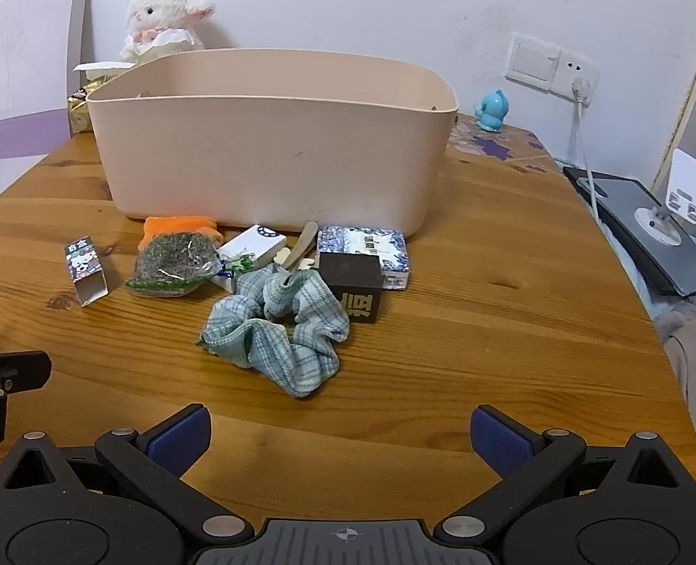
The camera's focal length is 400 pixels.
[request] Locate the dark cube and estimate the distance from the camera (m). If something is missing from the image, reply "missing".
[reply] (x=355, y=286), 0.236 m
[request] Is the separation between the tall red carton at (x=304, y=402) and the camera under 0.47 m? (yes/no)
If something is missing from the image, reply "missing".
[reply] missing
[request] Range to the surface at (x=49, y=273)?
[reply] 0.263 m.
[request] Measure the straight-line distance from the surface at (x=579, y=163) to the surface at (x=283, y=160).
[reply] 0.650 m.
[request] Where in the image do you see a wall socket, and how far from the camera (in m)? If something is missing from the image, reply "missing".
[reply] (x=553, y=66), 0.558 m
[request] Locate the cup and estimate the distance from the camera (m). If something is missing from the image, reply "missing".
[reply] missing
